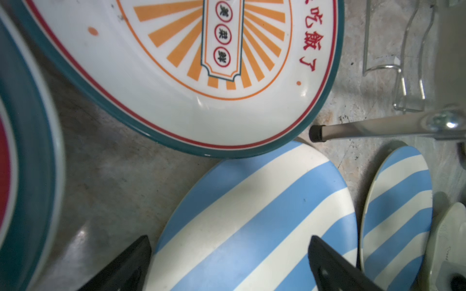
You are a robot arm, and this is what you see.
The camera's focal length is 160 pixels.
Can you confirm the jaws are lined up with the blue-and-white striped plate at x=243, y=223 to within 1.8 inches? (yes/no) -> yes
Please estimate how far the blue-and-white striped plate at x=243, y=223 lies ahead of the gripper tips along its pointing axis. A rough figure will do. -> approximately 1 inch
